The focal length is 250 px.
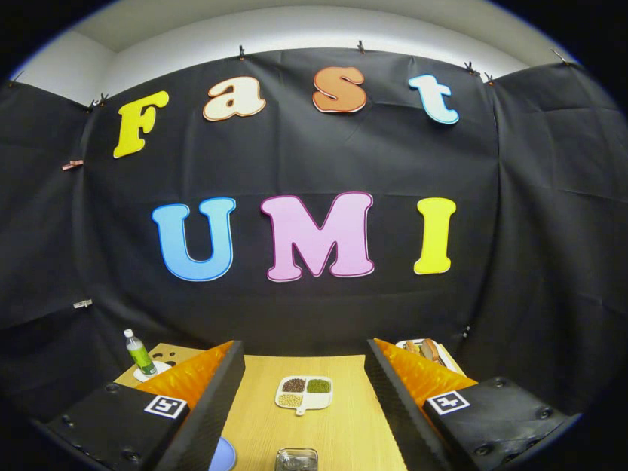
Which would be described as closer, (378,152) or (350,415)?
(350,415)

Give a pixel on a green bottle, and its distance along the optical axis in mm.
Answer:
[140,353], 539 mm

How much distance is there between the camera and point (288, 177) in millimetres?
729

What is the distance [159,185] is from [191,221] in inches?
7.91

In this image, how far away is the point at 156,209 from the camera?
0.725 m

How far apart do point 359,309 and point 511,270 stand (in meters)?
0.618

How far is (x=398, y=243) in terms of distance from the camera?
0.754 meters

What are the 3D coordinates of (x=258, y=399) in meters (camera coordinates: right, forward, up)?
(-0.148, 0.521, -0.511)

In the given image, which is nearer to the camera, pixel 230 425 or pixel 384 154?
pixel 230 425

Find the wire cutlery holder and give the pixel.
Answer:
[296, 464]

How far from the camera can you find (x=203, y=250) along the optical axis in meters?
0.745

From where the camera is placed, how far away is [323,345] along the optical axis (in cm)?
78.4

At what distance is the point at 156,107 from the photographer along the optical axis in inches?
27.04

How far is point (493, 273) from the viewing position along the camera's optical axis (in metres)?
0.759

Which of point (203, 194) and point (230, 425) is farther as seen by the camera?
point (203, 194)

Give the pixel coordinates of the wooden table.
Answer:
(345, 435)

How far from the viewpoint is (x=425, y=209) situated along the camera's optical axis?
0.747m

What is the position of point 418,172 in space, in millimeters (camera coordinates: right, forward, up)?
(345, 741, 240)

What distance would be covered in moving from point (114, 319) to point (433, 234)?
1343 millimetres

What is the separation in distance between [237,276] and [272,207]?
0.275 meters

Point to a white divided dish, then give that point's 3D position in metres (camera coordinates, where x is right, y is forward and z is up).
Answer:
(304, 393), at (-0.021, 0.535, -0.486)

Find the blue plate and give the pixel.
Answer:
(222, 458)
